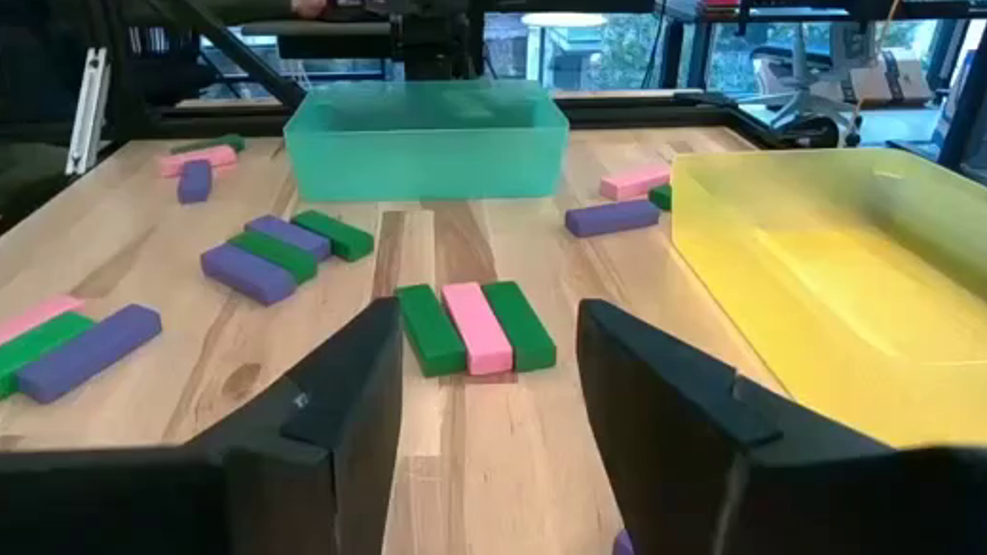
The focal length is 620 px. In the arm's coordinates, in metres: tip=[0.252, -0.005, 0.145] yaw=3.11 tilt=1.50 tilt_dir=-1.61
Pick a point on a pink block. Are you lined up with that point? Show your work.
Pink block: pixel (492, 356)
Where the gripper would land if it went straight down: below the image
Gap right in the image ≈ 0.015 m
Gap up in the image ≈ 0.186 m
Image right, in the arm's axes = (cos(yaw), sin(yaw)) = (cos(3.11), sin(3.11)) = (-1.000, 0.032)
Image up, in the arm's axes = (-sin(yaw), cos(yaw)) = (-0.032, -1.000)
Move = gap right × image right + gap up × image up = 0.015 × (-1.000, 0.032) + 0.186 × (-0.032, -1.000) = (-0.021, -0.186) m
Target = tip + move = (0.252, -0.005) + (-0.021, -0.186) = (0.231, -0.191) m
Length of the move = √((-0.021)² + (-0.186)²) = 0.187 m
Lined up (within 0.02 m)? 0.187 ≥ 0.02, so no
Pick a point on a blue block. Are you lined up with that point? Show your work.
Blue block: pixel (86, 356)
Where the gripper would land if it went straight down: below the image
Gap right in the image ≈ -0.211 m
Gap up in the image ≈ 0.187 m
Image right, in the arm's axes = (cos(yaw), sin(yaw)) = (cos(3.11), sin(3.11)) = (-1.000, 0.032)
Image up, in the arm's axes = (-sin(yaw), cos(yaw)) = (-0.032, -1.000)
Move = gap right × image right + gap up × image up = -0.211 × (-1.000, 0.032) + 0.187 × (-0.032, -1.000) = (0.205, -0.194) m
Target = tip + move = (0.252, -0.005) + (0.205, -0.194) = (0.457, -0.199) m
Length of the move = √(0.205² + (-0.194)²) = 0.282 m
Lined up (within 0.02 m)? 0.282 ≥ 0.02, so no
